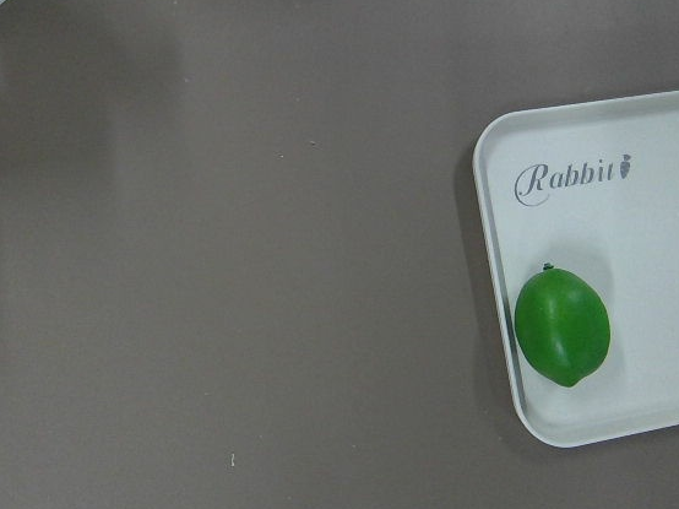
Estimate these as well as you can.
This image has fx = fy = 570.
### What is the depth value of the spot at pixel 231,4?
37.4 centimetres from the camera.

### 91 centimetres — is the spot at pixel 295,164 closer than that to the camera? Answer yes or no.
Yes

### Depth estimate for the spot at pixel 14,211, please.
I'd estimate 35.2 centimetres.

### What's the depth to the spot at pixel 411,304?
The depth is 37.7 centimetres.

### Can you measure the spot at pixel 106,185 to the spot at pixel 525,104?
Looks like 28.5 centimetres.

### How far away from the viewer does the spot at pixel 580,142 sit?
Maybe 39.4 centimetres.

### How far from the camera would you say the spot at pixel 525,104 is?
It's roughly 39.3 centimetres from the lens.

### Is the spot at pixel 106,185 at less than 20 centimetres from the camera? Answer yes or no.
No

